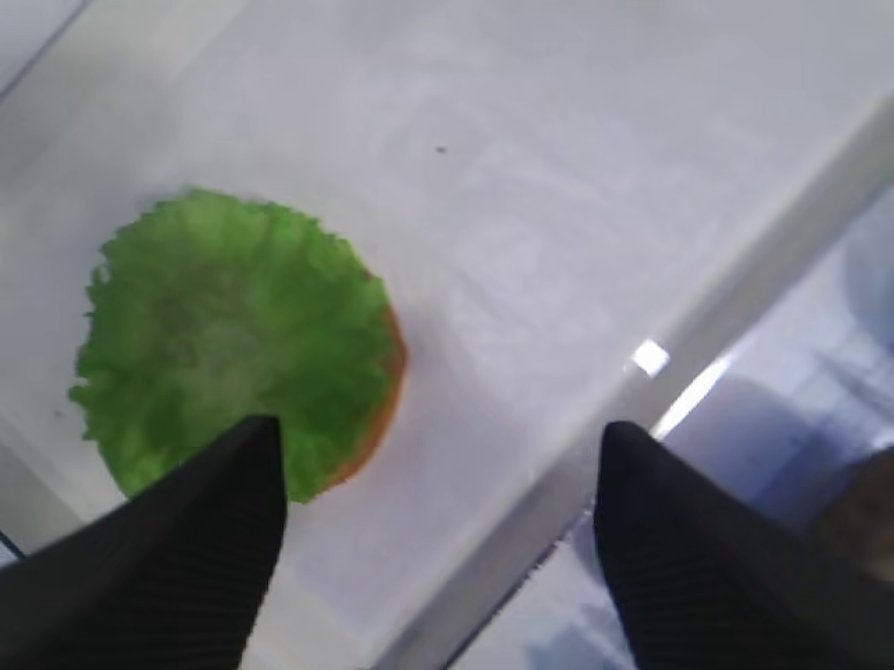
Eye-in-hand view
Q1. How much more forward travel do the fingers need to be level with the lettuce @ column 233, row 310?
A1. It's 12 cm.

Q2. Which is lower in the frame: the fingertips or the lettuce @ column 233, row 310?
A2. The fingertips are lower in the frame.

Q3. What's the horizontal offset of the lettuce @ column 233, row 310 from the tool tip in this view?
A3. Looks like 7 cm to the left.

